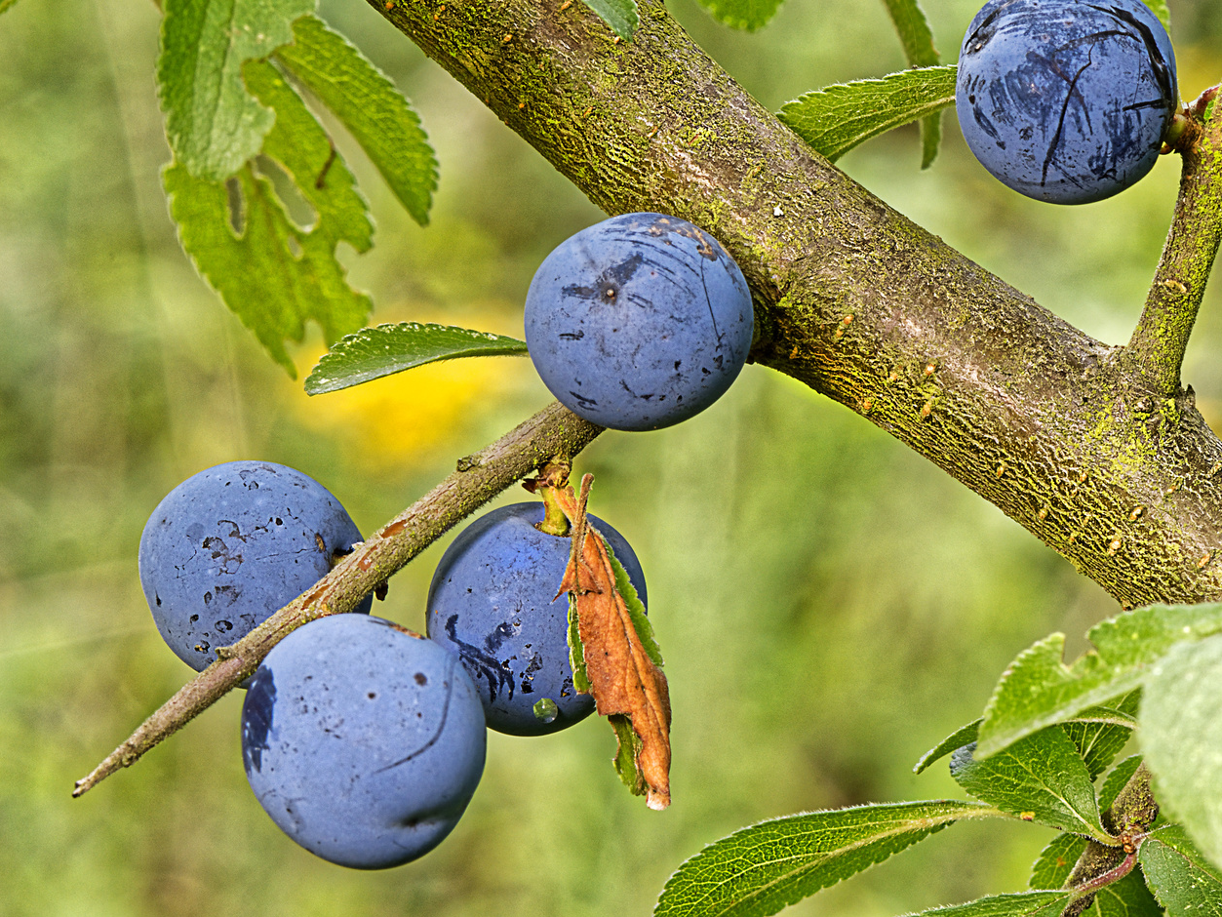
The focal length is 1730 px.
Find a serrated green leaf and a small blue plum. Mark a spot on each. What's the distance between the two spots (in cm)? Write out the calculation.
Serrated green leaf: pixel (787, 867), depth ≈ 10.6 cm
Small blue plum: pixel (361, 740), depth ≈ 8.9 cm
Offset in the image plane ≈ 2.5 cm
Depth offset = 10.6 - 8.9 = 1.7 cm
Distance = √(offset in the image plane² + depth offset²) = √(2.5² + 1.7²) = 3.0 cm
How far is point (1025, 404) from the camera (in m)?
0.100
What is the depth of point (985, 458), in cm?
10.2
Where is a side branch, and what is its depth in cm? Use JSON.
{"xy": [364, 570], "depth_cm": 9.3}
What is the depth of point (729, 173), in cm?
10.4
